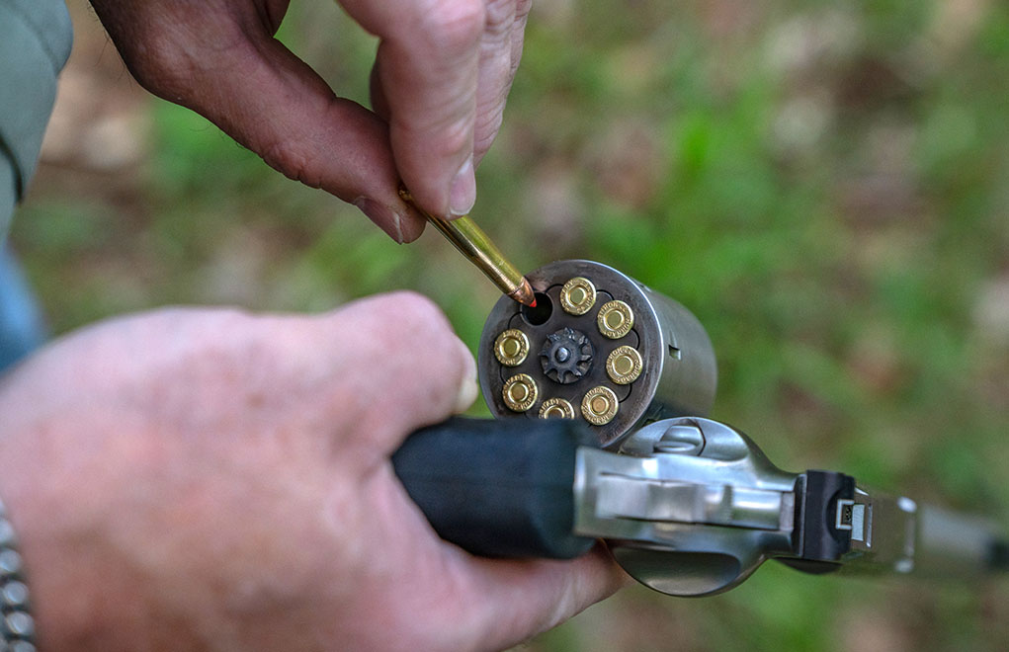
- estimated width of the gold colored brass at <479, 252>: 0.007 m.
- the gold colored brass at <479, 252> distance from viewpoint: 0.328 m.
